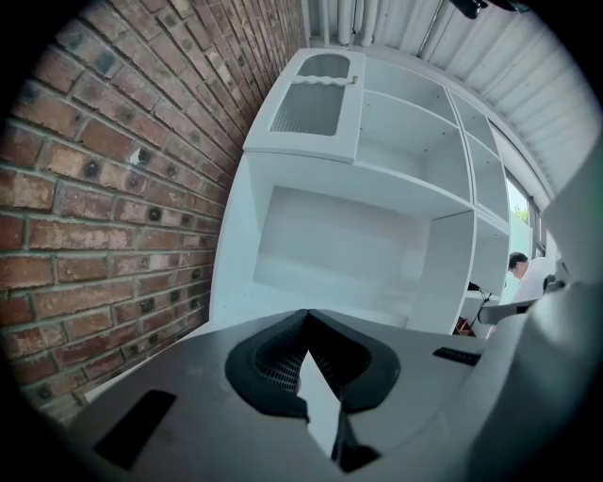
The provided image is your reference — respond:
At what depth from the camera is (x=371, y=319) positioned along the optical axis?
0.50m

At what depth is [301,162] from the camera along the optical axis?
1.145 ft

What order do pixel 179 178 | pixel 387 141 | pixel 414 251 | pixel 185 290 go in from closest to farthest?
pixel 179 178, pixel 185 290, pixel 387 141, pixel 414 251

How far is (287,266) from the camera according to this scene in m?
0.64

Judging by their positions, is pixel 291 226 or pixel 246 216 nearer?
pixel 246 216

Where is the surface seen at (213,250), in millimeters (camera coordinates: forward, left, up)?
(487, 346, -34)

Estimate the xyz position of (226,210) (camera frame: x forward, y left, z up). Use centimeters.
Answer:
(33.7, 20.1, 8.2)

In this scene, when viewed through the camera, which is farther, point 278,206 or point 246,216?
point 278,206

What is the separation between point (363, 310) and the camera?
20.03 inches

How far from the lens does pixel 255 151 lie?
32.8 centimetres

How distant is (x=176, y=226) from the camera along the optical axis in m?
0.31

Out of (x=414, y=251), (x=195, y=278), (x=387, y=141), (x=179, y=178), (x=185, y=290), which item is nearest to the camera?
(x=179, y=178)

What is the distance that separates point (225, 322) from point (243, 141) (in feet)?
2.13

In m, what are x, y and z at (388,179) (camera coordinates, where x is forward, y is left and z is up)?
(0.316, -0.214, 0.160)

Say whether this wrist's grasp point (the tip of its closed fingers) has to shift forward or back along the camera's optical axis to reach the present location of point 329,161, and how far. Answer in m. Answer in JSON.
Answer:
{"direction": "forward", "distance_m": 0.207}

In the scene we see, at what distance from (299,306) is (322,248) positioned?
0.871 ft

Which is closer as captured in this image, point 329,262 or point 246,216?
point 246,216

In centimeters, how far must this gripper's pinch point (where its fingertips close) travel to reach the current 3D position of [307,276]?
52.7

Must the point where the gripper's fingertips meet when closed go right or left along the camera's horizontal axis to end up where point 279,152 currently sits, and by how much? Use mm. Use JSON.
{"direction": "left", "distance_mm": 72}

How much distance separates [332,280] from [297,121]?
1.968 feet

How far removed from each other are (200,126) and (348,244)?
671 mm

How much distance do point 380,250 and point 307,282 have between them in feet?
1.18

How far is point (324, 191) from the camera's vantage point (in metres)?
0.52

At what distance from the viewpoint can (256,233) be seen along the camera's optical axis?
52.2 centimetres

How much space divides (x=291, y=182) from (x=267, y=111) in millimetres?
248

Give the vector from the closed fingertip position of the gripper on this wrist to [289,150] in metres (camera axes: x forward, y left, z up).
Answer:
(0.201, 0.044, 0.277)

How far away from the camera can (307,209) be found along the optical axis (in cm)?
63.5
